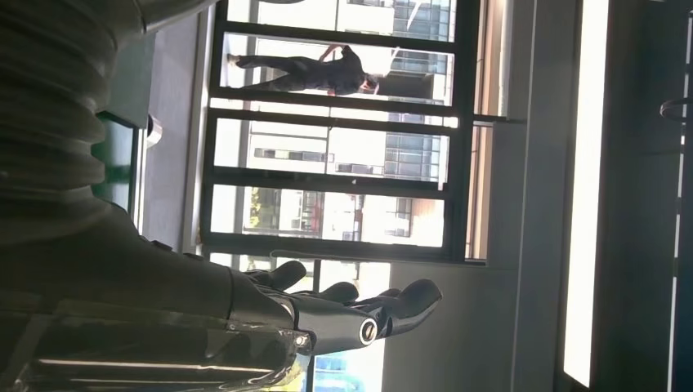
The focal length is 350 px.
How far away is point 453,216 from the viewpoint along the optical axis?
294.4cm

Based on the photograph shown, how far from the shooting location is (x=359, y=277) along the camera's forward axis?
122.33 inches

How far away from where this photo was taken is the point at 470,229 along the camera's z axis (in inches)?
115.59
